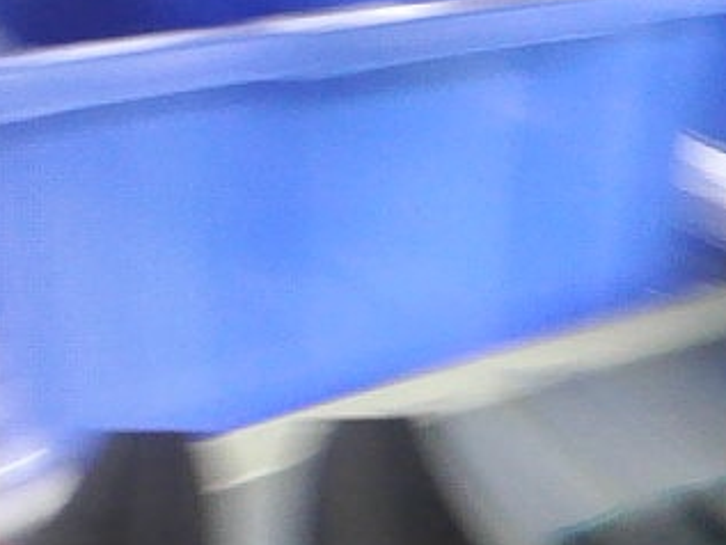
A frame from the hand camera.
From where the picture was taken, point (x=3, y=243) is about 0.349m away.
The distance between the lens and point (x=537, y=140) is 0.458m.
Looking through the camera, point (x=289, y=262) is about 0.417m away.
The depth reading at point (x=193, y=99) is 0.364m.
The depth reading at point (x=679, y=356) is 0.509m.
